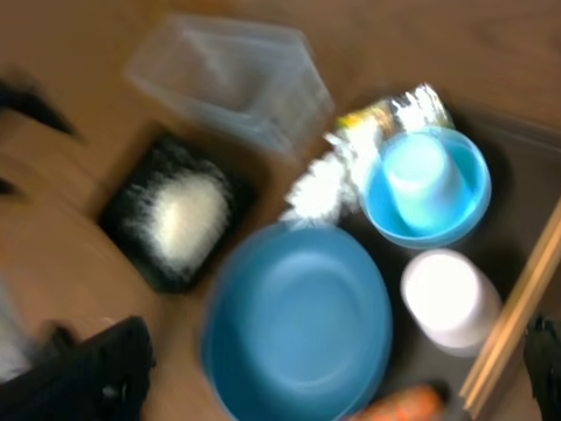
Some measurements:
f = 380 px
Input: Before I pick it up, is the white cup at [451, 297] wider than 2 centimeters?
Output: Yes.
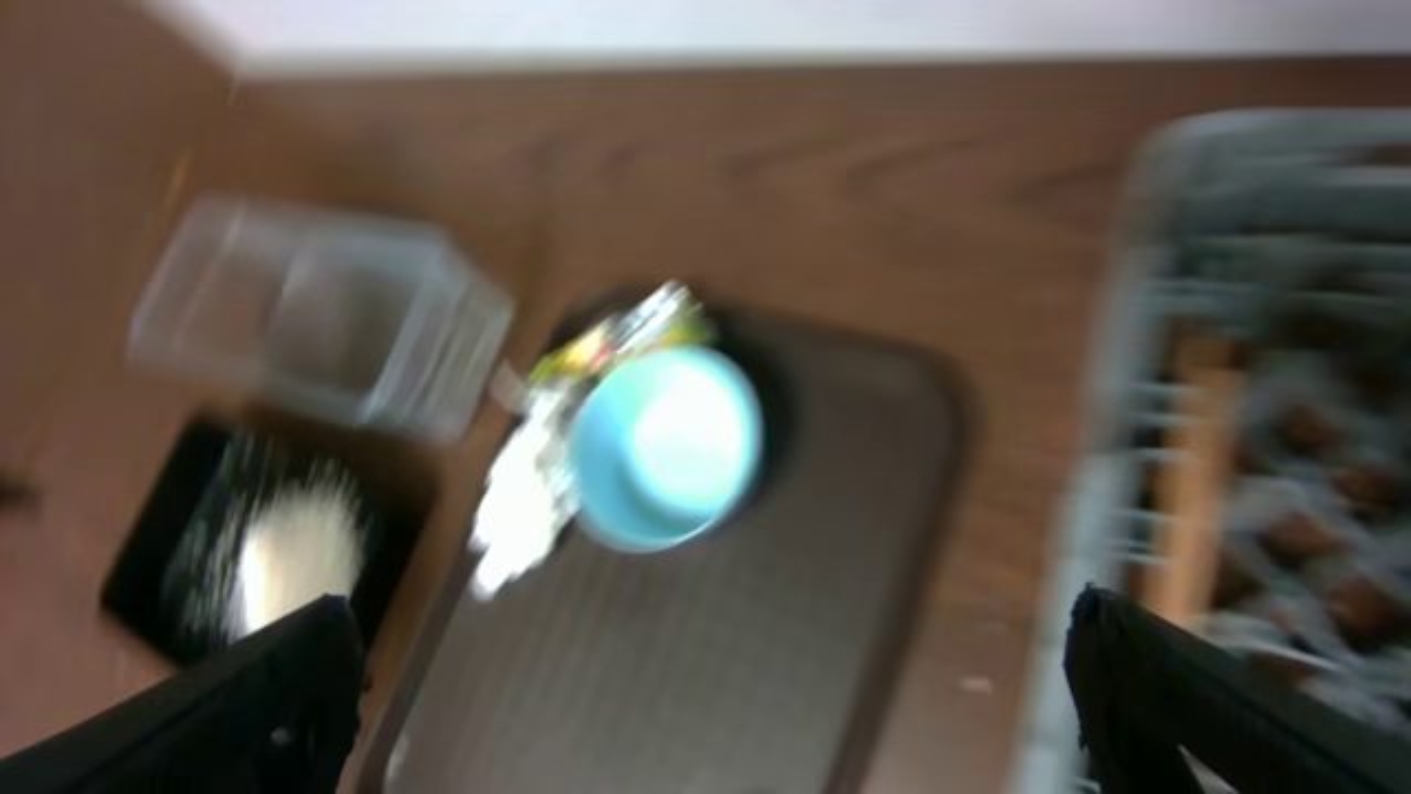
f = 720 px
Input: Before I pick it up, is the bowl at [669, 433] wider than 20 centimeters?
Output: No.
